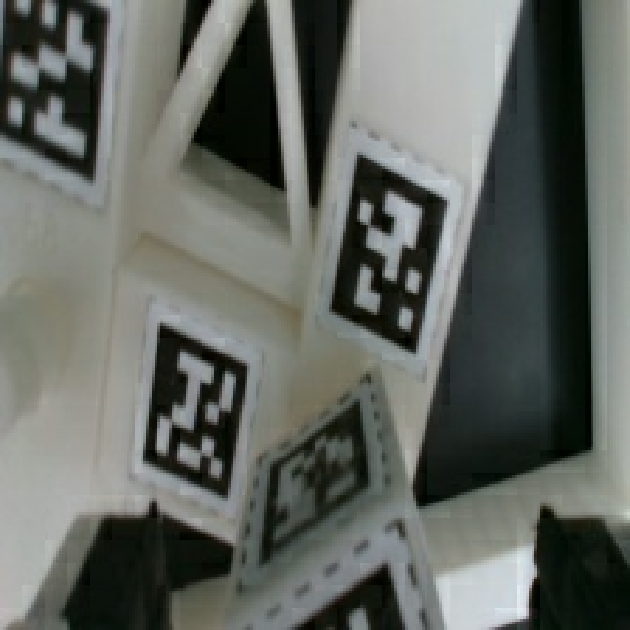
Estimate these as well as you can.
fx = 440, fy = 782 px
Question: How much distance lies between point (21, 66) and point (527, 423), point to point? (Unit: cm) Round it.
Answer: roughly 21 cm

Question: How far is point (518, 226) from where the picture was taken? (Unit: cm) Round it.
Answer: roughly 19 cm

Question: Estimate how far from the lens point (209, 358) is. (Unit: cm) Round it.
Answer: roughly 10 cm

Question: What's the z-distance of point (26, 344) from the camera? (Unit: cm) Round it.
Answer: roughly 8 cm

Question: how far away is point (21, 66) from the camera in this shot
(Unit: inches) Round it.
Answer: roughly 3 in

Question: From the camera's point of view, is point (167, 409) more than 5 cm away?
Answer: yes

